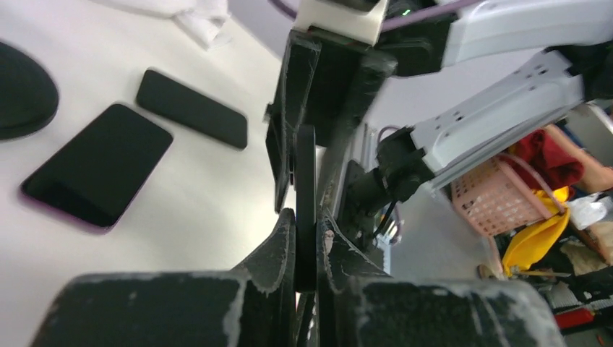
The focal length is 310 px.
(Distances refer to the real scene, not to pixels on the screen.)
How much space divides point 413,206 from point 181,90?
0.525 m

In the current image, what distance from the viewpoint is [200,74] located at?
0.467m

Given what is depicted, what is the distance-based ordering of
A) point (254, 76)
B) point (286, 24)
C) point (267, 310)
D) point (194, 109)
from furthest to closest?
point (286, 24)
point (254, 76)
point (194, 109)
point (267, 310)

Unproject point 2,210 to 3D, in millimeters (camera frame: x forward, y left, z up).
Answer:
(228, 227, -26)

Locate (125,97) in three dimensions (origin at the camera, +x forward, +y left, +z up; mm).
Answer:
(355, 213, 88)

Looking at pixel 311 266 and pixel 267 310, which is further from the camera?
pixel 311 266

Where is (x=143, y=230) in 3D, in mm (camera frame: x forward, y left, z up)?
(286, 155, -51)

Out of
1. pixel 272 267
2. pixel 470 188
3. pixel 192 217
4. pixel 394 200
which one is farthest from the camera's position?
pixel 470 188

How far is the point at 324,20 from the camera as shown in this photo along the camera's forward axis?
0.693ft

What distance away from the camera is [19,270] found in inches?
8.48

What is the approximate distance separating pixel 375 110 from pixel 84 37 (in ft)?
1.943

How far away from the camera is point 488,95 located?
0.412m

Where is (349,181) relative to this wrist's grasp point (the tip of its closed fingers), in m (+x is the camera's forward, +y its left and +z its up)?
(0.404, -0.069, 0.006)

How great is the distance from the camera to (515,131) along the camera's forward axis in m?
0.665

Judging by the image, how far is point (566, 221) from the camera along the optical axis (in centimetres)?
72.7

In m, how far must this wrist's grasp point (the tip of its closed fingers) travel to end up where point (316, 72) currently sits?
0.120

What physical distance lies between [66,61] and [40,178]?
158 mm

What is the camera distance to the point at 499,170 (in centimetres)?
75.5

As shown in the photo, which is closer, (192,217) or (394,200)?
(192,217)

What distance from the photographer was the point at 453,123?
42.3 centimetres

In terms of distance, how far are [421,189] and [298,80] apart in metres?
0.644

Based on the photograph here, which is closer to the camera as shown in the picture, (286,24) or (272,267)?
(272,267)

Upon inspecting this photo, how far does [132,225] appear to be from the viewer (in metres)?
0.282

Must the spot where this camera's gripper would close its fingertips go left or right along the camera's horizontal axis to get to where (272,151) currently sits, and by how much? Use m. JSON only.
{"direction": "left", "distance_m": 0.032}

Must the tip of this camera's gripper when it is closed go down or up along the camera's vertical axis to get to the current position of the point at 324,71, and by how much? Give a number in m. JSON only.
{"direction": "up", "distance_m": 0.093}

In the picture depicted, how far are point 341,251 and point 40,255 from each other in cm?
25.1

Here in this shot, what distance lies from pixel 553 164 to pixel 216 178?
0.728 meters
